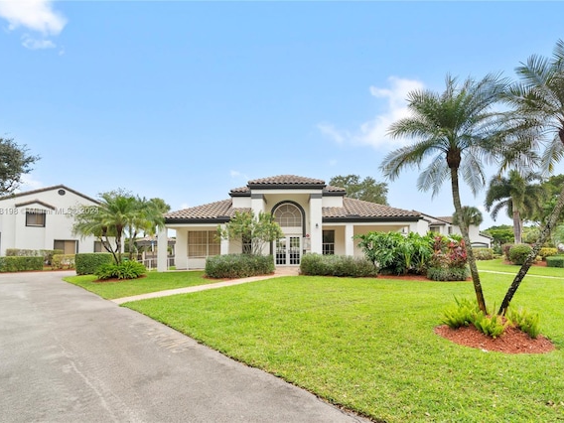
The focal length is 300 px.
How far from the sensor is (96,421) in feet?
11.8

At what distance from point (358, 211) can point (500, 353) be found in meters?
15.9

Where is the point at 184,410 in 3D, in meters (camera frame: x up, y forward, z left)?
(-2.47, 3.77, 1.21)

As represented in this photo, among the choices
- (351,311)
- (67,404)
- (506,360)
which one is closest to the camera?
(67,404)

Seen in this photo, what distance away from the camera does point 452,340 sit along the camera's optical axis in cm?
584

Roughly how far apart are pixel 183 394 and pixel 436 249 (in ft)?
46.7

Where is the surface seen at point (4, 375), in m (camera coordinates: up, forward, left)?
(-2.65, 4.99, 4.48)

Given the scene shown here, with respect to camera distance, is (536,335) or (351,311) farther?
(351,311)

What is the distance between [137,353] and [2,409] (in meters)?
2.00

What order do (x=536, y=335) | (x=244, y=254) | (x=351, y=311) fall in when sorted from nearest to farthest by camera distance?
(x=536, y=335) < (x=351, y=311) < (x=244, y=254)

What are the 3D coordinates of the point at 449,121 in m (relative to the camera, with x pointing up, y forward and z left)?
(2.16, 7.13, -4.03)

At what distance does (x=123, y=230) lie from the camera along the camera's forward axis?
18344mm

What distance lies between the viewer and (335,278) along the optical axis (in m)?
14.8

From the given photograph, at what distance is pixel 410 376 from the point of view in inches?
173

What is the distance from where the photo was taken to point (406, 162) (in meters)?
8.39

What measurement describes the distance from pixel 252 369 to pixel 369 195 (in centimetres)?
4337

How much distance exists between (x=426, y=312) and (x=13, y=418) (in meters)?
8.03

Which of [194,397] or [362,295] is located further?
[362,295]

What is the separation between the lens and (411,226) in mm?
19247

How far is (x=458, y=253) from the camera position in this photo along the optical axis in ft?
46.9

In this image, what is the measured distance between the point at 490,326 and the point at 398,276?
32.1 feet

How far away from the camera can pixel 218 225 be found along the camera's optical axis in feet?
57.5

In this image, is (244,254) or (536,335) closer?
(536,335)
